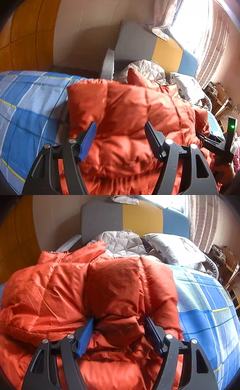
What's the range from the camera to the spot at column 117, row 60?
1. 77 centimeters 2. 124 centimeters 3. 47 centimeters
-> 1.
How far does the spot at column 133, row 105 lie from the point of view of this shot?
1. 15 centimeters 2. 10 centimeters
-> 1.
Distance of the headboard seen at column 165, row 52 from camera < 40 centimeters?
1. No 2. Yes
-> 1.
What distance separates the headboard seen at column 165, row 52 from the spot at column 117, row 60?
1. 50 centimeters 2. 90 centimeters
-> 1.
